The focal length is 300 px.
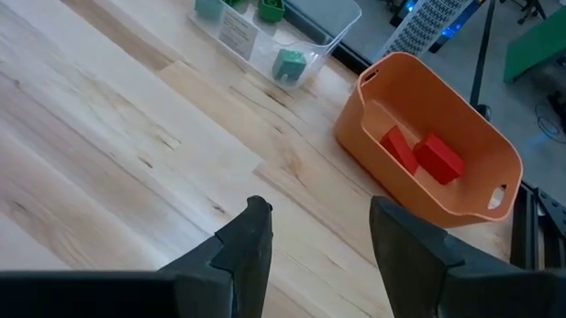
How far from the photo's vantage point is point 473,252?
64 millimetres

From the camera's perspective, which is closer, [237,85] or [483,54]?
[237,85]

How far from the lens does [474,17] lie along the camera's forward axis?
10.939ft

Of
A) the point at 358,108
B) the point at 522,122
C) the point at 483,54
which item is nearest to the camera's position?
the point at 358,108

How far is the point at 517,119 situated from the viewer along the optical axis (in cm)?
245.9

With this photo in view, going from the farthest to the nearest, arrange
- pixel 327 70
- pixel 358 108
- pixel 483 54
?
pixel 483 54
pixel 327 70
pixel 358 108

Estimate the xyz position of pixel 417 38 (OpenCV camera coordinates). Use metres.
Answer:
(0.587, -0.527, 1.274)

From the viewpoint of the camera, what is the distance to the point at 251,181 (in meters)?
0.300

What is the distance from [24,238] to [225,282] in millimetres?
236

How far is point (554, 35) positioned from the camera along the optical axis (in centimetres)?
252.7

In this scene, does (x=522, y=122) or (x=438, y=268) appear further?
(x=522, y=122)

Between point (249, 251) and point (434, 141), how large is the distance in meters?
0.376

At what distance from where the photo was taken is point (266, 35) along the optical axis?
33.4cm

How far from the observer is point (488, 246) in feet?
1.204

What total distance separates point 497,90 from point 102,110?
317.6 cm

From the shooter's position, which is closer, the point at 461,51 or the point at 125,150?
the point at 125,150

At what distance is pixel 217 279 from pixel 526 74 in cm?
366.6

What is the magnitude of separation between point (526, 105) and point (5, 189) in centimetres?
347.0

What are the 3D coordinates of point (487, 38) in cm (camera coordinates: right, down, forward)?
(220.2, -129.5, 311.9)

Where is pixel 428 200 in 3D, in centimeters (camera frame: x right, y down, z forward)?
(15.3, 4.3, 30.6)

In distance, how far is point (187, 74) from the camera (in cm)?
33.9

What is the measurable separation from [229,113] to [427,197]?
0.230 m

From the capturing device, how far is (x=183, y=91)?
326mm
